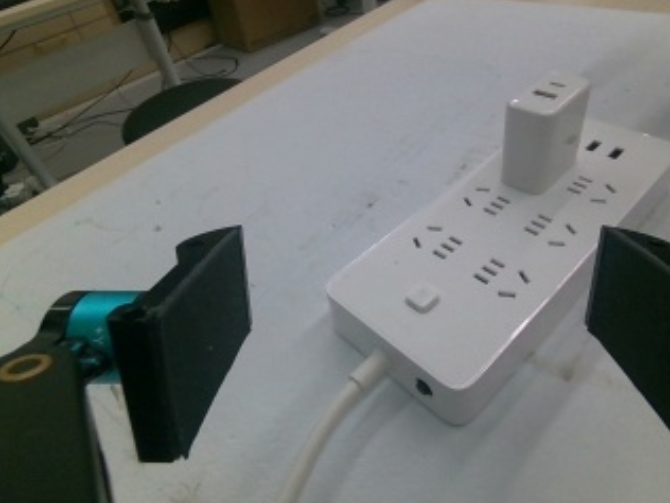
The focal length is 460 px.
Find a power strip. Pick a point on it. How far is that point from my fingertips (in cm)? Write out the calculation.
Where the fingertips would meet: pixel (416, 279), depth ≈ 11.4 cm
Power strip: pixel (456, 296), depth ≈ 20.8 cm
Ahead = object depth - fingertip depth = 20.8 - 11.4 = 9.4 cm
Right of the fingertips ≈ 2.6 cm
Down from the fingertips ≈ 1.4 cm
Total distance = √(ahead² + right² + down²) = √(9.4² + 2.6² + 1.4²) = 9.9 cm
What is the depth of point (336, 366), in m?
0.223
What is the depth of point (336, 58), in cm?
50.9
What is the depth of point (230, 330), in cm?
9.5
